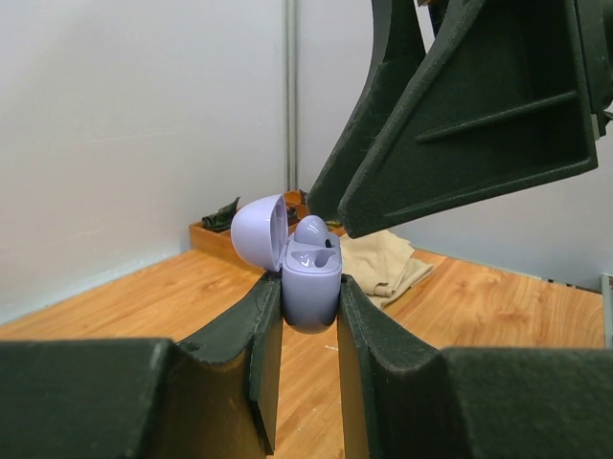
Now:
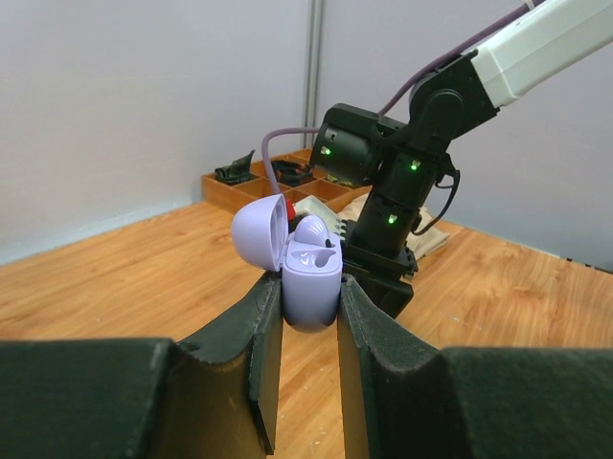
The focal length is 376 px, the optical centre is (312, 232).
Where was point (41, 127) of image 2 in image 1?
[32, 191]
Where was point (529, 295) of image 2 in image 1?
[513, 318]
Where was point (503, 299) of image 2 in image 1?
[488, 325]
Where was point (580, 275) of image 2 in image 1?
[562, 295]
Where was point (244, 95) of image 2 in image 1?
[227, 145]
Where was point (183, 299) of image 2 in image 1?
hidden
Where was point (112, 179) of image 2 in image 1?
[102, 234]
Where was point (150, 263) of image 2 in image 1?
[141, 315]
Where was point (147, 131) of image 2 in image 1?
[135, 186]
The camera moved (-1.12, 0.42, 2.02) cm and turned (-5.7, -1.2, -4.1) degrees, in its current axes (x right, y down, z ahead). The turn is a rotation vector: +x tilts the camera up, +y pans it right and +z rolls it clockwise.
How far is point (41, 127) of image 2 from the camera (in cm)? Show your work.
In image 1: (32, 191)
Lens distortion: small
Corrected for the turn = (32, 191) rotated by (5.7, 1.2, 4.1) degrees = (44, 134)
Shift in y = 134 − 127 = 7 px, too small to triangulate
Depth by eye ≈ 53.1 cm
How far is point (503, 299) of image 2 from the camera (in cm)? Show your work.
In image 1: (488, 325)
Lens distortion: small
Corrected for the turn = (488, 325) rotated by (5.7, 1.2, 4.1) degrees = (488, 299)
Shift in x = 488 − 503 = -15 px
Pixels from centre = 488 − 312 = 176 px
Depth = (focal length × move right − pixels from centre × move ahead) / shift = (376 × (-1.12) − 176 × 2.02) / (-15) = (-421.12 − 355.52) / (-15) = -776.64 / (-15) = 51.8 cm
